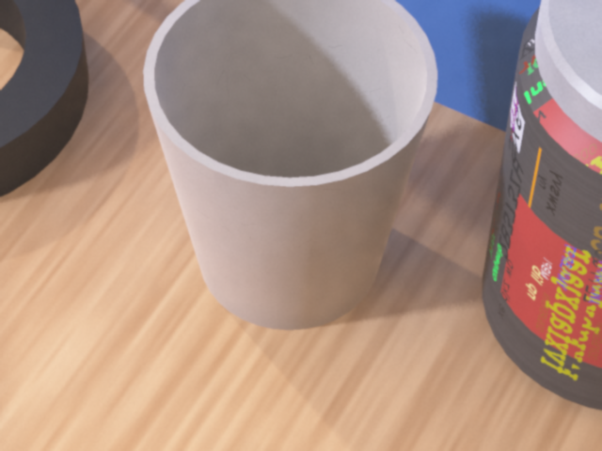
Please tell me the depth of the cup @ (290,123) as seen from the camera. In inches, please. Answer in a sentence.
From the lens, the cup @ (290,123) is about 21.6 in away.
In this picture, how far from the camera is the point at (198,212) (inches)? Answer in a sentence.
Seen from the camera, the point at (198,212) lies at a depth of 19.5 in.
Order the point at (267,163) and the point at (286,191) by distance to the camera: which is closest? Answer in a sentence.
Comparing how far the point at (267,163) and the point at (286,191) are from the camera, the nearer is the point at (286,191).
